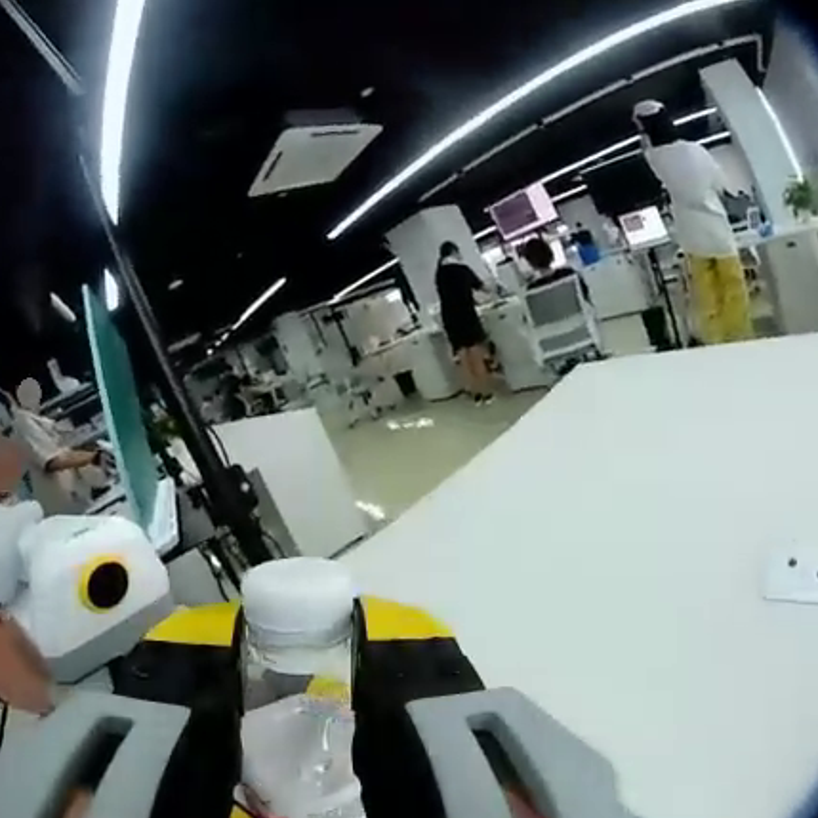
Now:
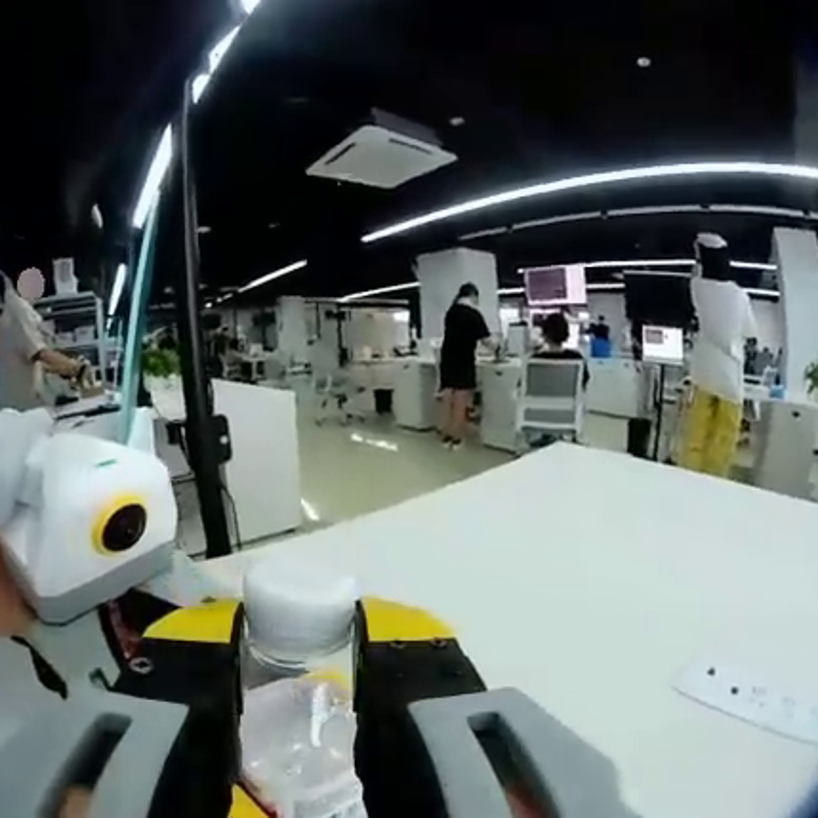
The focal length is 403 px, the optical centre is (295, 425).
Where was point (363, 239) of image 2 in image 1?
[329, 237]
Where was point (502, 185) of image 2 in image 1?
[436, 135]
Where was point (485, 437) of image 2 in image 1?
[512, 383]
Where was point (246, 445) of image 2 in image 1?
[286, 472]
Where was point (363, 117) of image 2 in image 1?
[279, 123]
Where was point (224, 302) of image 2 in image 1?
[223, 343]
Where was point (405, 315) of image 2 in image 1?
[397, 294]
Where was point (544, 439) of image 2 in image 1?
[568, 364]
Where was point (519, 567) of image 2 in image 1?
[572, 511]
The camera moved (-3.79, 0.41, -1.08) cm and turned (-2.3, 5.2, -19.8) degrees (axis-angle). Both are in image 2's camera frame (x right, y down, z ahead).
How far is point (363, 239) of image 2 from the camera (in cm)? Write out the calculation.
Same point in image 1: (329, 237)
Lens distortion: too large to triangulate
Depth by eye ~ 502.5 cm
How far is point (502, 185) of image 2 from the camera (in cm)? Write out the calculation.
Same point in image 1: (436, 135)
Lens distortion: too large to triangulate
Depth by eye ~ 329.4 cm
